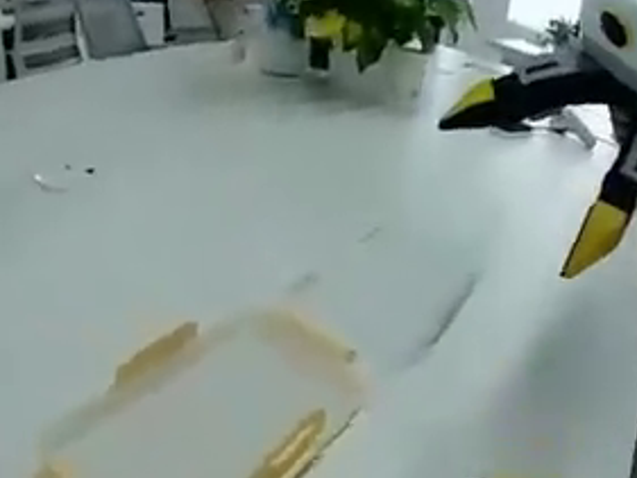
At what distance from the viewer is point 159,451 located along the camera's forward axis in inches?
9.05

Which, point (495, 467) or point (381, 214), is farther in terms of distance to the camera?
point (381, 214)

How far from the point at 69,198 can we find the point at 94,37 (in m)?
2.281

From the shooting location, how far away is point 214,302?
13.55 inches

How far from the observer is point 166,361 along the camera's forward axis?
10.56 inches

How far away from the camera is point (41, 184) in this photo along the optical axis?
46.8 centimetres

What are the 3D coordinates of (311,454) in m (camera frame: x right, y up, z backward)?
(0.001, -0.116, -0.244)

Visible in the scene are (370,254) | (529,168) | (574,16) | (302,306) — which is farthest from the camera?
(574,16)

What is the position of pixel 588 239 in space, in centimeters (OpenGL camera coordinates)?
(15.1, 0.2, -23.4)

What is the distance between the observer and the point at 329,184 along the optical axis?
1.794 ft

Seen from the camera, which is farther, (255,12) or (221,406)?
(255,12)

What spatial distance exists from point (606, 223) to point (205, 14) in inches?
62.63

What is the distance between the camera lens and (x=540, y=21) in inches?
194.36

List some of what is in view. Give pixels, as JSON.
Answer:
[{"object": "clear lid-like sheet", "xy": [386, 300]}, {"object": "clear plastic food container", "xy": [200, 442]}]

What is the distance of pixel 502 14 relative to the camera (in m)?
5.196

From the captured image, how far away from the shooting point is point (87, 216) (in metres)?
0.422

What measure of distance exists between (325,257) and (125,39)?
2.433 metres

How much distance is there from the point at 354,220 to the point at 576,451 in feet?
0.991
